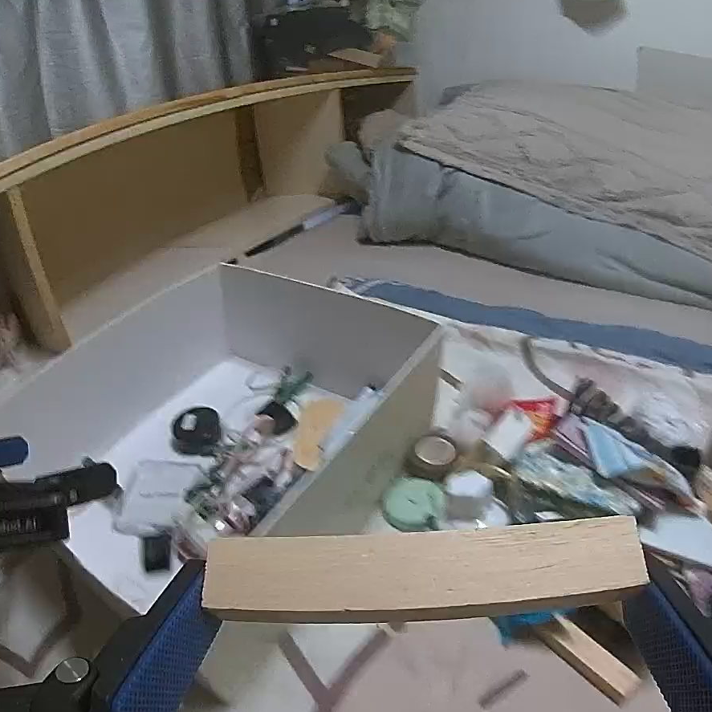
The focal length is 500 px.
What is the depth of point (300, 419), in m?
0.43
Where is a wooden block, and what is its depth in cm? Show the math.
Location: (445, 575)
Edge pixels: (422, 533), (426, 619)
Apparent span = √((426 - 422)² + (619 - 533)²) = 86 px
Real span ≈ 1.8 cm
Depth = focal length · real span / apparent span = 500 · 1.8 / 86 = 10.5 cm
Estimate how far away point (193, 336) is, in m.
0.47
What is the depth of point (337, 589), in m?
0.10
